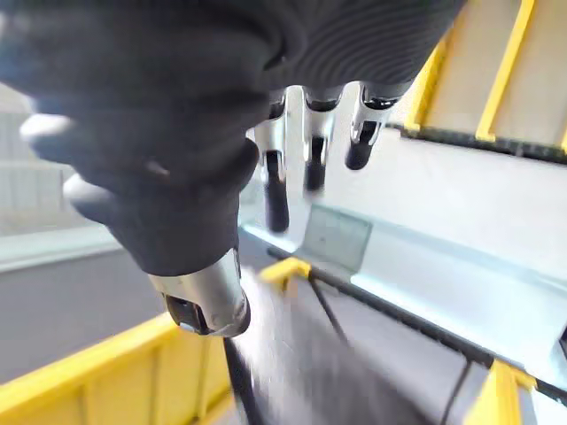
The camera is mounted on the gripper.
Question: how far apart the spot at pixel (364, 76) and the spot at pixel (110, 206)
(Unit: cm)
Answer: ~7.5 centimeters

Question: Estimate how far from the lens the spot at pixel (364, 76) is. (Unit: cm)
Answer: 7.7 centimeters, roughly.

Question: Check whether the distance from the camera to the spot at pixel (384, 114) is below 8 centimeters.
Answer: no

